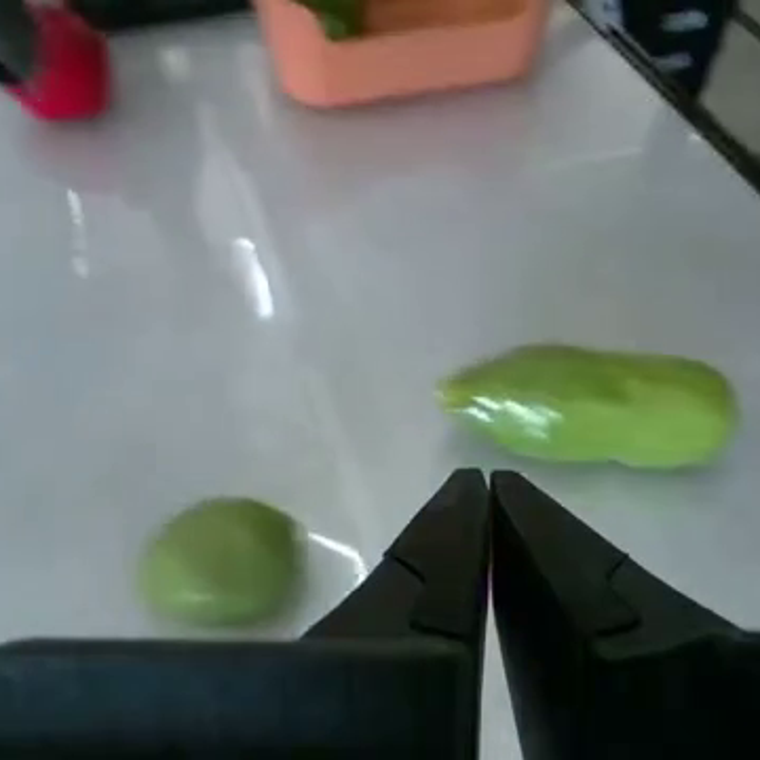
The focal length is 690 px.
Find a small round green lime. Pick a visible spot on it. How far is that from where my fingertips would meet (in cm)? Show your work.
Where the fingertips would meet: at (494, 505), depth ≈ 11.0 cm
Small round green lime: at (222, 556), depth ≈ 23.8 cm
Forward = object depth - fingertip depth = 23.8 - 11.0 = 12.8 cm
Right of the fingertips ≈ -8.3 cm
Down from the fingertips ≈ 4.1 cm
Distance = √(forward² + right² + down²) = √(12.8² + (-8.3)² + 4.1²) = 15.8 cm
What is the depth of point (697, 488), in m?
0.304
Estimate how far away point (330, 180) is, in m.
0.414
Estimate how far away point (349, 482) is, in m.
0.299
